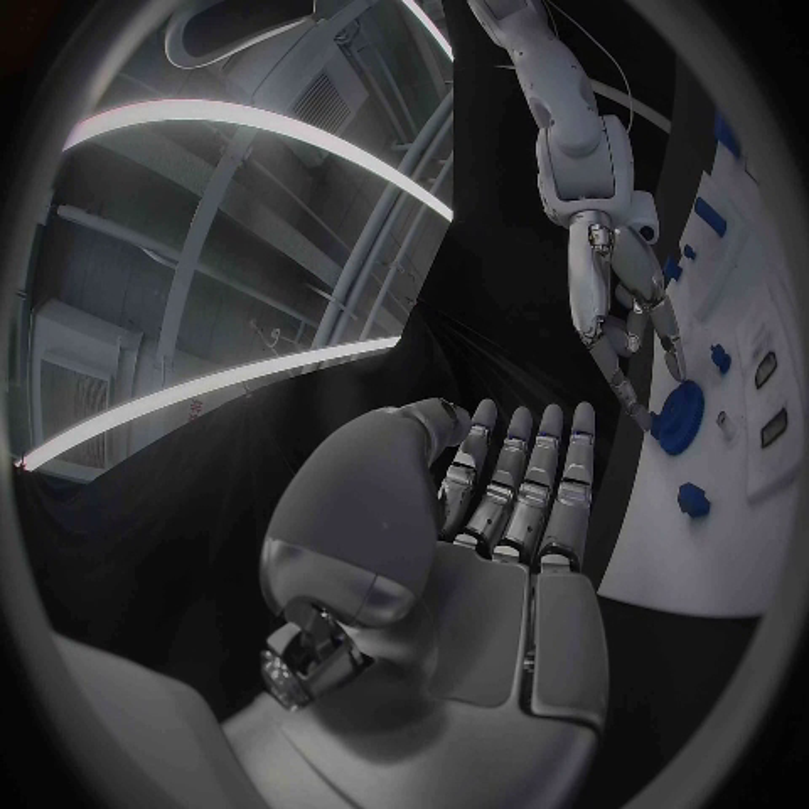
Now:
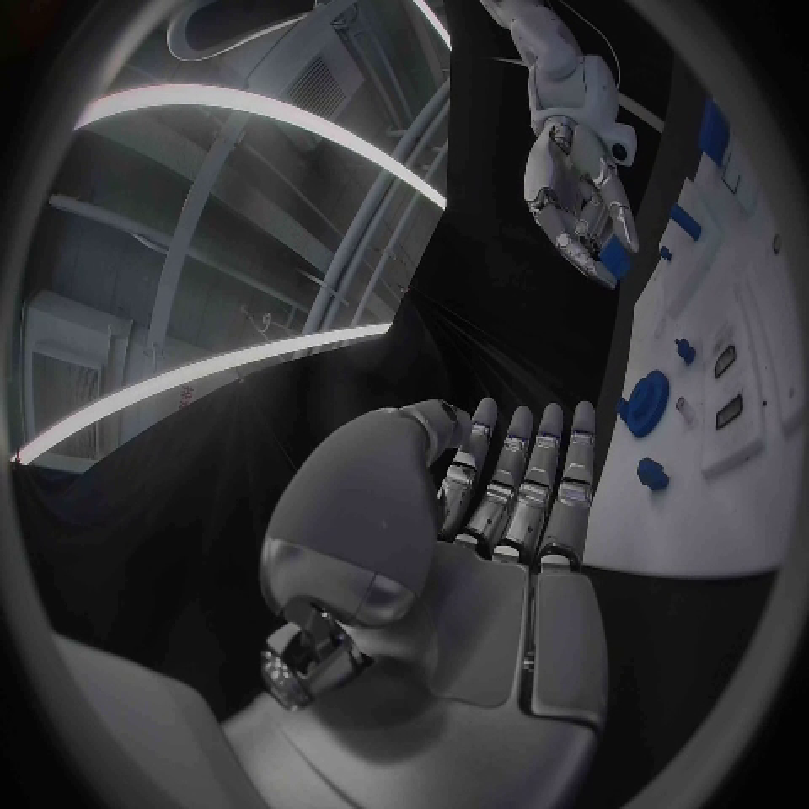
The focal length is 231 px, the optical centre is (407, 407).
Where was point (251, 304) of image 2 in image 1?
[261, 318]
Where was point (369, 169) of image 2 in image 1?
[376, 183]
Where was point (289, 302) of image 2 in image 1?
[298, 317]
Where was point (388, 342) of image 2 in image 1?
[397, 356]
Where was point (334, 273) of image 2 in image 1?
[342, 288]
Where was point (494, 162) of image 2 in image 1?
[500, 171]
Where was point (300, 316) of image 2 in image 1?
[309, 330]
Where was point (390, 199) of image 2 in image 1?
[396, 213]
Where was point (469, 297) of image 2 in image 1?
[478, 308]
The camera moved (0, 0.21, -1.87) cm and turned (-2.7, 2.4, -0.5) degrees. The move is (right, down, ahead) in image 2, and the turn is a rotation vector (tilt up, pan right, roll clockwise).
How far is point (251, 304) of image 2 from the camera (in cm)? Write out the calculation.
Match in image 1: (261, 318)
Lens distortion: too large to triangulate
Depth ≈ 201.3 cm
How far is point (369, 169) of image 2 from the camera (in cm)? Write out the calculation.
Match in image 1: (376, 183)
Lens distortion: too large to triangulate
Depth ≈ 221.6 cm
